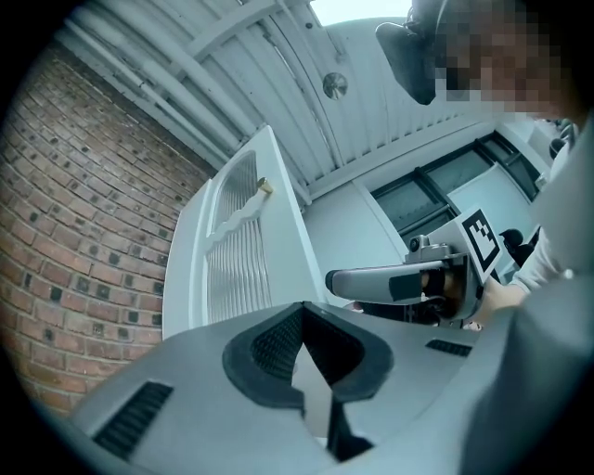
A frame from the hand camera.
[request] Out of the surface at 421,232 and the surface at 298,107, which is closer in?
[reply] The surface at 298,107.
[request] Measure how far the surface at 421,232 and the surface at 325,250 are from each other. In cm, please.
[reply] 117 cm.
[request] What's the as-the-crow-flies distance from the surface at 338,256 to the surface at 298,107, in cm?
[reply] 151 cm.
[request] In this image, is the surface at 340,136 over 300 cm away from the camera? Write 1 for yes and 0 for no.
[reply] 0
